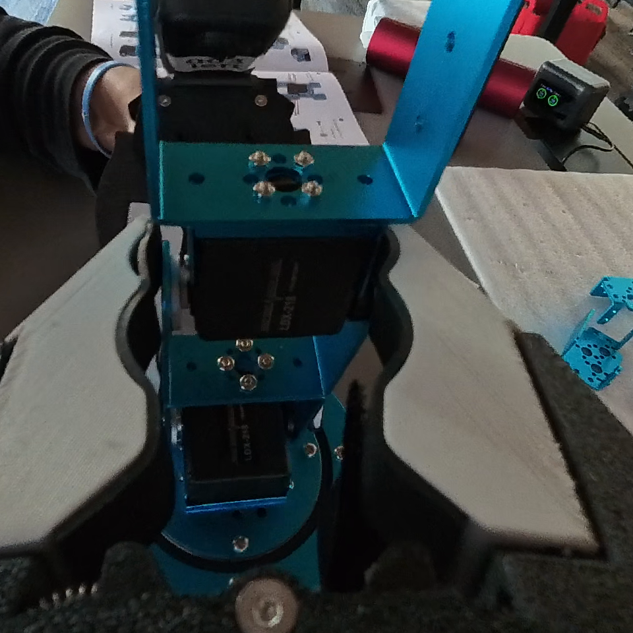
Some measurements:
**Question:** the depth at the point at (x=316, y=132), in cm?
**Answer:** 55.7 centimeters

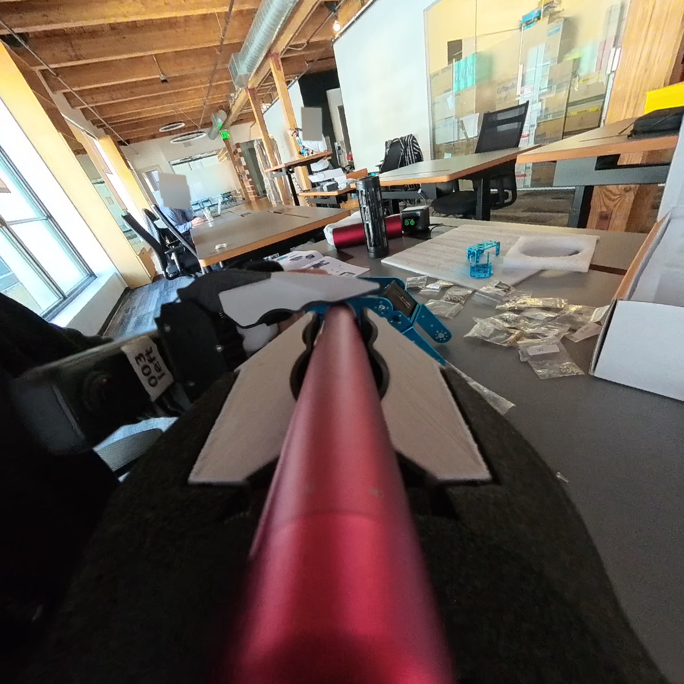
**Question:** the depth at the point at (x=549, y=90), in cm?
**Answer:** 336.7 centimeters

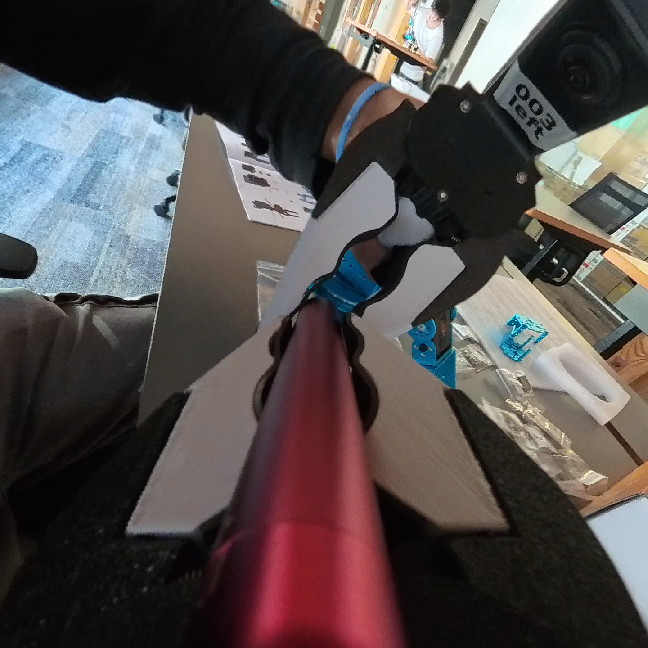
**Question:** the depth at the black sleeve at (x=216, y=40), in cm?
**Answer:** 29.2 centimeters

